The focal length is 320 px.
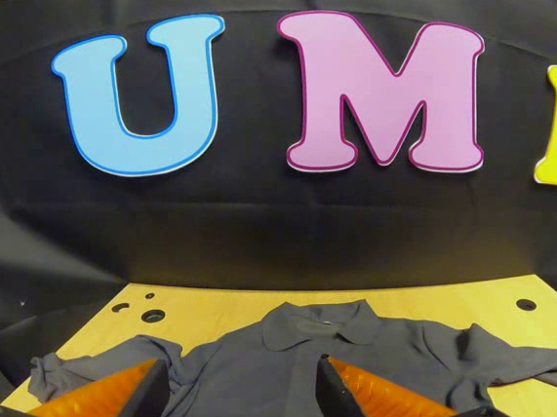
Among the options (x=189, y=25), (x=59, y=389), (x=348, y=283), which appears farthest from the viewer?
(x=348, y=283)

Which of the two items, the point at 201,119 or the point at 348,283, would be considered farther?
the point at 348,283

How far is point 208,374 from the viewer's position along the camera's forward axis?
0.409 m

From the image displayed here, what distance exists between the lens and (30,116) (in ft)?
1.613

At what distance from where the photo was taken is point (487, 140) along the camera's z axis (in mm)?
480

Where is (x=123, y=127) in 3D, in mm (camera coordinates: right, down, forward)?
(-279, -175, 504)

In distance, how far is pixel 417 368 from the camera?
39.2cm

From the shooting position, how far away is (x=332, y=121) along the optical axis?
1.616 feet

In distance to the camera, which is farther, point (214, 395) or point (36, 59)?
point (36, 59)

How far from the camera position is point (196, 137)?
514mm

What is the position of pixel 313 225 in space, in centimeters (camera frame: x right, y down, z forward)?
(6.7, 3.6, 59.2)

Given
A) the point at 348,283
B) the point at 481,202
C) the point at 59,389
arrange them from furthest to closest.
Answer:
the point at 348,283 > the point at 481,202 > the point at 59,389

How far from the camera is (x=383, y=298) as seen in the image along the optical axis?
2.066 ft

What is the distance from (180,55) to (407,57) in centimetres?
37.9

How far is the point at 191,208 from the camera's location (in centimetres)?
58.9

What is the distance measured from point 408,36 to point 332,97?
7.66 inches

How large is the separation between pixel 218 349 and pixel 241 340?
45mm

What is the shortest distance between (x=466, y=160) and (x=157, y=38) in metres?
0.601

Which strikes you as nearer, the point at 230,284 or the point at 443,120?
the point at 443,120

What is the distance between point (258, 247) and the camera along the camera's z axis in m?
0.626

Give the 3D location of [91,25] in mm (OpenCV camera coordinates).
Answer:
(-343, -413, 423)

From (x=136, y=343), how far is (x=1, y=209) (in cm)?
56.4

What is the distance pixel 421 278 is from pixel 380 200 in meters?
0.244
